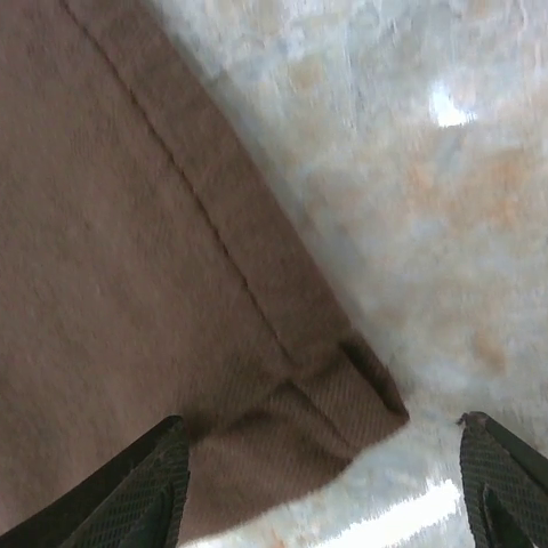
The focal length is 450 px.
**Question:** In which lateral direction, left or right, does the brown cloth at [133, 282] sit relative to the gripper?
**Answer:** Left!

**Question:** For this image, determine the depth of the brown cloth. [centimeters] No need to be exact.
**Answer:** Approximately 11cm.

